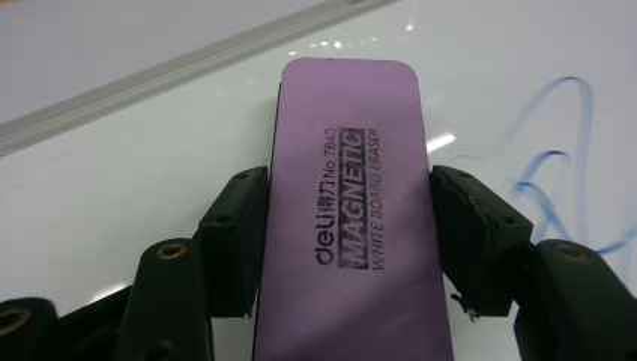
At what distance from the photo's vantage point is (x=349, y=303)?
78 millimetres

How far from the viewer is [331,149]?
0.312 feet

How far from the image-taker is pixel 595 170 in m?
0.133

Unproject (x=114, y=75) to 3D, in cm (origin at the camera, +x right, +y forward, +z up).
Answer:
(-10.9, 17.3, 5.6)

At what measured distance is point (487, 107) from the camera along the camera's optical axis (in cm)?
14.8

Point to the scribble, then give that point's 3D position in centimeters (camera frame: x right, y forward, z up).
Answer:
(561, 164), at (10.1, 13.5, 0.7)

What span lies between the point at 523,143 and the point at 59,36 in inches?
9.97

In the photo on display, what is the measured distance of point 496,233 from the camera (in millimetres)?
66

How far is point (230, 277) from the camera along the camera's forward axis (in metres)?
0.071

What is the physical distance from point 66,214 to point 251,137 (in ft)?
0.265

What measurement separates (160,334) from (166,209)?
0.095 meters

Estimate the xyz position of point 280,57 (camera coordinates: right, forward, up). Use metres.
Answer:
(-0.019, 0.164, 0.062)

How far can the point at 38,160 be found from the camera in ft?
0.469

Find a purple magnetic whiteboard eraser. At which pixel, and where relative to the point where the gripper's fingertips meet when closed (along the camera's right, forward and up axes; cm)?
(346, 203), offset (-0.2, -2.5, 0.1)

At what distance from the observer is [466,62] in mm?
160

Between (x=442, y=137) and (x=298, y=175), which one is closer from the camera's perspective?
(x=298, y=175)

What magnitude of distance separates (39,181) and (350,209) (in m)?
0.138

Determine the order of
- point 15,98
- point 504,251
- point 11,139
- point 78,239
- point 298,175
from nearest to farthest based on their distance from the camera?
point 504,251 → point 298,175 → point 78,239 → point 11,139 → point 15,98

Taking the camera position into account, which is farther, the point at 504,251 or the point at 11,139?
the point at 11,139
